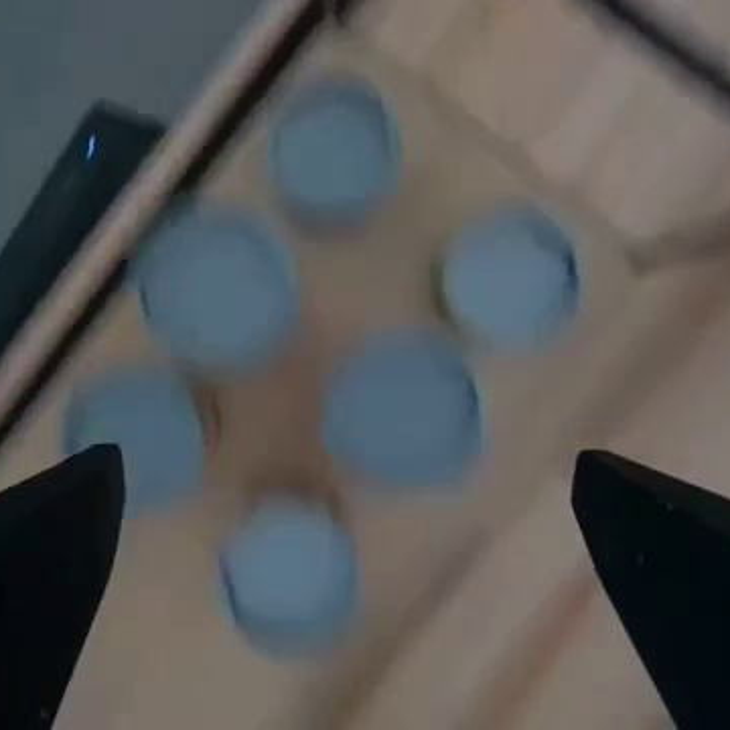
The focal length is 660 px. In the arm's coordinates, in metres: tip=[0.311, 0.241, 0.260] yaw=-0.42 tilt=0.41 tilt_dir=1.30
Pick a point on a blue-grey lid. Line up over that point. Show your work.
Blue-grey lid: at (402, 418)
Where the gripper would land: (357, 443)
Gap right in the image ≈ 0.017 m
Gap up in the image ≈ 0.010 m
Image right, in the arm's axes = (cos(yaw), sin(yaw)) = (cos(-0.42), sin(-0.42)) = (0.913, -0.408)
Image up, in the arm's axes = (-sin(yaw), cos(yaw)) = (0.408, 0.913)
Move = gap right · image right + gap up · image up = 0.017 · (0.913, -0.408) + 0.010 · (0.408, 0.913) = (0.020, 0.002) m
Target = tip + move = (0.311, 0.241) + (0.020, 0.002) = (0.331, 0.243) m
Distance to move = √(0.020² + 0.002²) = 0.02010 m
Lined up to begin with (within 0.02 m)? 0.02010 ≥ 0.02, so no
